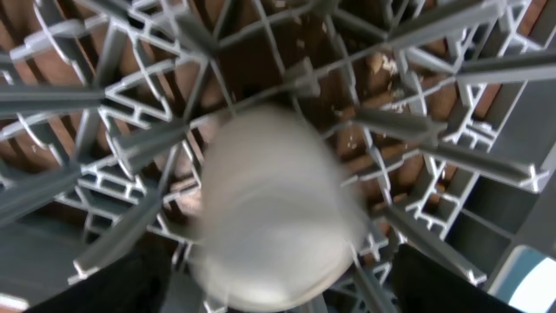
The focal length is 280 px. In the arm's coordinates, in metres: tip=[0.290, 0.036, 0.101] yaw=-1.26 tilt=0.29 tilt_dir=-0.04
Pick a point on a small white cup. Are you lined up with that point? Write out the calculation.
Small white cup: pixel (274, 209)
Where the gripper would land: (275, 245)
Error right in the picture ~ 0.000 m
Error up in the picture ~ 0.013 m
Picture right, in the arm's axes = (cos(yaw), sin(yaw)) = (cos(-1.26), sin(-1.26)) = (0.306, -0.952)
Picture up, in the arm's axes = (-sin(yaw), cos(yaw)) = (0.952, 0.306)
Move = error right * picture right + error up * picture up = 0.000 * (0.306, -0.952) + 0.013 * (0.952, 0.306) = (0.012, 0.004) m
Target = tip + move = (0.290, 0.036) + (0.012, 0.004) = (0.302, 0.040) m
Length of the move = sqrt(0.012**2 + 0.004**2) = 0.013 m
Lined up (within 0.02 m)? 0.013 < 0.02, so yes
